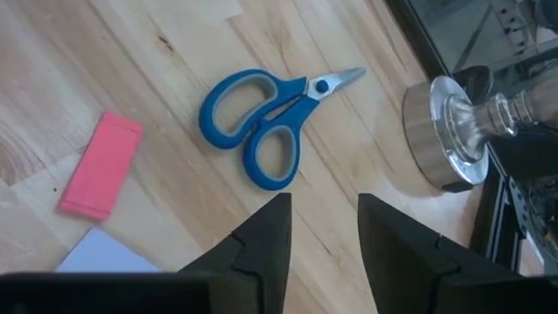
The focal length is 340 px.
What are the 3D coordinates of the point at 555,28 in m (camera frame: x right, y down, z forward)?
(2.737, -1.274, 3.143)

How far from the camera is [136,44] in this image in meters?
0.185

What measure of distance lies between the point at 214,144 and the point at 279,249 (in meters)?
0.121

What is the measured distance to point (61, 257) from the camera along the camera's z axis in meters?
0.141

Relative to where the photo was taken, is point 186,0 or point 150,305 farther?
point 186,0

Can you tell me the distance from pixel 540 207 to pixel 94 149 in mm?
4306

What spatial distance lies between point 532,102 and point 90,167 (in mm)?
350

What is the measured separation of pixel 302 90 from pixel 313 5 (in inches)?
4.13

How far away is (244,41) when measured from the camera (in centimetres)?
23.4

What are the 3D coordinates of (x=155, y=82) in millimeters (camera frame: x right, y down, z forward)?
(-68, -41, 186)

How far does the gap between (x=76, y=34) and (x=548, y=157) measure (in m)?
3.636

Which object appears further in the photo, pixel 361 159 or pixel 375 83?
pixel 375 83

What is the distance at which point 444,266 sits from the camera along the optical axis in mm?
61

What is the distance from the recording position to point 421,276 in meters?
0.064

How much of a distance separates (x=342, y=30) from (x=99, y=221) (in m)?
0.265

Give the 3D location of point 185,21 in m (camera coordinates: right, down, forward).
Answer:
(-0.058, -0.084, 0.208)

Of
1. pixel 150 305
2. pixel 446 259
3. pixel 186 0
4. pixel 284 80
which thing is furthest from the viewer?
pixel 284 80

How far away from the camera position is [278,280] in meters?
0.078

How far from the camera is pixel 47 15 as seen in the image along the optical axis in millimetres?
160

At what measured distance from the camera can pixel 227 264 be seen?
6.2cm

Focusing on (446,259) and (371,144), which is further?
(371,144)

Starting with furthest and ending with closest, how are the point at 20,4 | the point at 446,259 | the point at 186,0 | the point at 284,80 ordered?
1. the point at 284,80
2. the point at 186,0
3. the point at 20,4
4. the point at 446,259

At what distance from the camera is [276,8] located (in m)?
0.265
